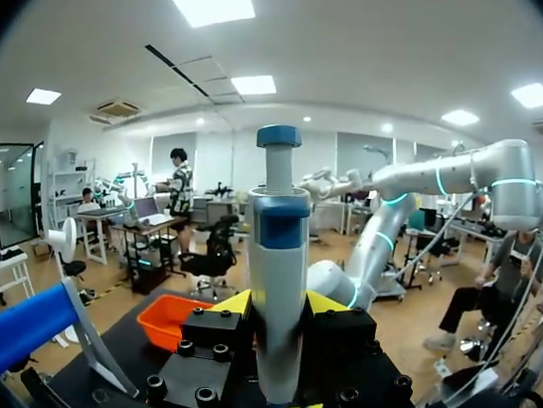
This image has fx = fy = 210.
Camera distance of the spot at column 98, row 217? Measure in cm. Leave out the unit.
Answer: 222.1
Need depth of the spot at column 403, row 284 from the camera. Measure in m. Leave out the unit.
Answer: 2.119
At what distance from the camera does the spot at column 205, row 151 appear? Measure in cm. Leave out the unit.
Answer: 528.2
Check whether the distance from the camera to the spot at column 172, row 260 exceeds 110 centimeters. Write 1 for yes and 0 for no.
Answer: 1
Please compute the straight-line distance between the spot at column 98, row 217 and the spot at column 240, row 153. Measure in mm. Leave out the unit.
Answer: 3660
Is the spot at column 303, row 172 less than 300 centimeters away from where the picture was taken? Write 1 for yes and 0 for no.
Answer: 0
